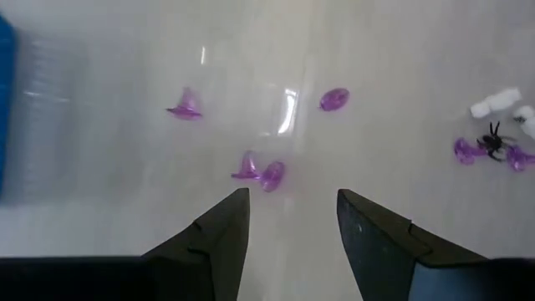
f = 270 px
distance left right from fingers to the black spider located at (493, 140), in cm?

right: 17.9 cm

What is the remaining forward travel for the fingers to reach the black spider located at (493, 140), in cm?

12.2 cm

